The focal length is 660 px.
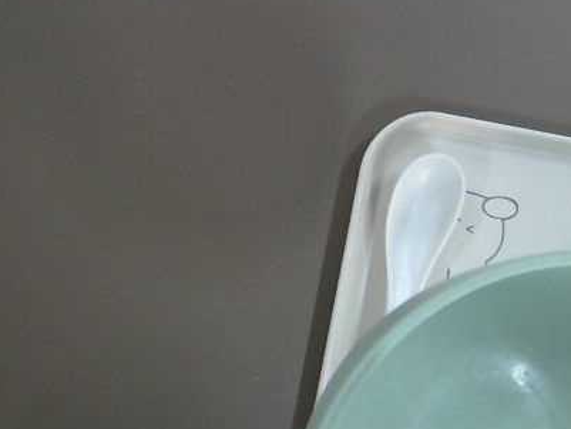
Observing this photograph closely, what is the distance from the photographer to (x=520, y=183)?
35.2cm

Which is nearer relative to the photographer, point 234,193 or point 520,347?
point 520,347

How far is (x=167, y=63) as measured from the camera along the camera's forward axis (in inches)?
12.85

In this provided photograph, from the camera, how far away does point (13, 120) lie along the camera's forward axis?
319 millimetres

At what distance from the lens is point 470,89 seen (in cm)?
34.6

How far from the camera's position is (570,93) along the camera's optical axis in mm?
352

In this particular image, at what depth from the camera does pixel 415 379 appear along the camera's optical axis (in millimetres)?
197

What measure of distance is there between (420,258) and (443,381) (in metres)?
0.153

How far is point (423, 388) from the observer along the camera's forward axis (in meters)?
0.198

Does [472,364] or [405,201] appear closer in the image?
[472,364]

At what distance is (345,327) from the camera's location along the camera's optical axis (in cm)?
33.1

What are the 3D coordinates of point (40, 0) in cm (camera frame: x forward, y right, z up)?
(31.7, -12.1, 10.5)

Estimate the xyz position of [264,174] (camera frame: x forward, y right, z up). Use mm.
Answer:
(336, -11, 20)

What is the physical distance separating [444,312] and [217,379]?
18.0 centimetres

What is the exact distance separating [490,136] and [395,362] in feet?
0.626

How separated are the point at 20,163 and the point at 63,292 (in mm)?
68

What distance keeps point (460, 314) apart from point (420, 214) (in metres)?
0.156

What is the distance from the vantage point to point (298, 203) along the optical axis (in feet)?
1.112

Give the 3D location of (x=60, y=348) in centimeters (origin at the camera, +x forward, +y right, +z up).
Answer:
(33.1, -11.4, -6.8)
